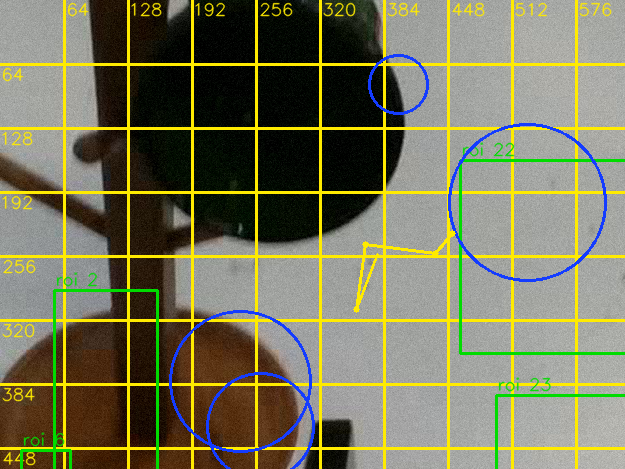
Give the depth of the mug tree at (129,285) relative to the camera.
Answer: 433 millimetres
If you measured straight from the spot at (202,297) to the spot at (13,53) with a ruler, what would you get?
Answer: 293 millimetres
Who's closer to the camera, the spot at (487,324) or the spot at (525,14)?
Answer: the spot at (487,324)
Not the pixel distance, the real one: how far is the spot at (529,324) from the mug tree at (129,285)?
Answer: 267 millimetres
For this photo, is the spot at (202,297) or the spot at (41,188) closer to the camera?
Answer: the spot at (41,188)
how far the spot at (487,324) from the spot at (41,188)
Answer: 280 millimetres
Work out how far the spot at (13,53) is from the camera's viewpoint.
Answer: 797 millimetres
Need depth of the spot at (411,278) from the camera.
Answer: 631 millimetres
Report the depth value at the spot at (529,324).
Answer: 608 millimetres
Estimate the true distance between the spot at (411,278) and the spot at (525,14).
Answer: 355 millimetres
